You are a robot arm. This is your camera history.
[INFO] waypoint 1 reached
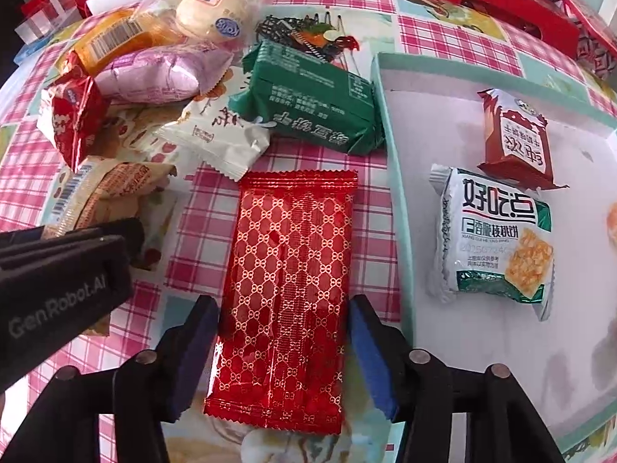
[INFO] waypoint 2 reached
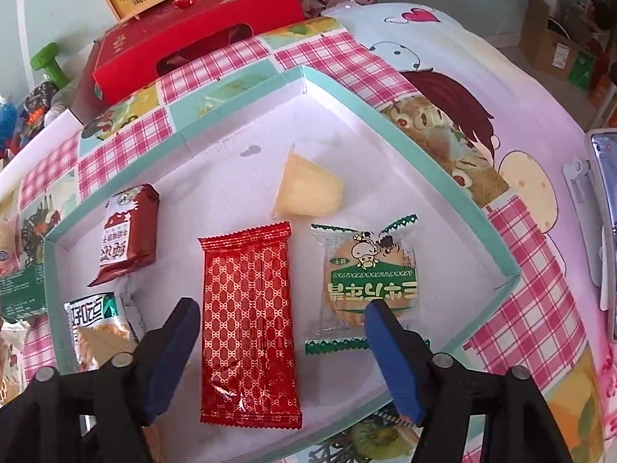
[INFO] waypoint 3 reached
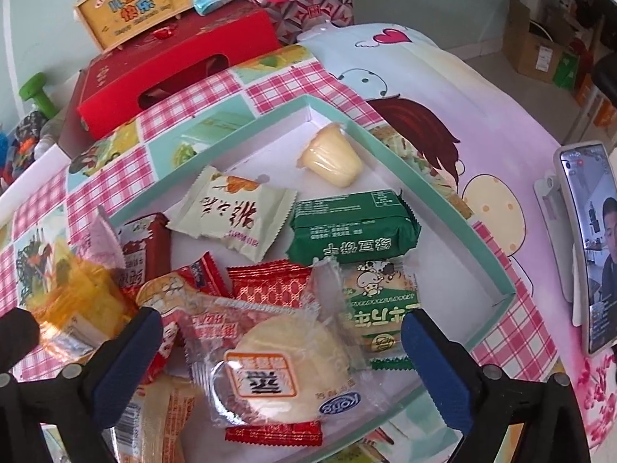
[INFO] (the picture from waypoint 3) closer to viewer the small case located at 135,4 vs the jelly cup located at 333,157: The jelly cup.
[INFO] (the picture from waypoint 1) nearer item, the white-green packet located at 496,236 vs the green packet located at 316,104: The white-green packet.
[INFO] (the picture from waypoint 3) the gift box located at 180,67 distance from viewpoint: 37.6 cm.
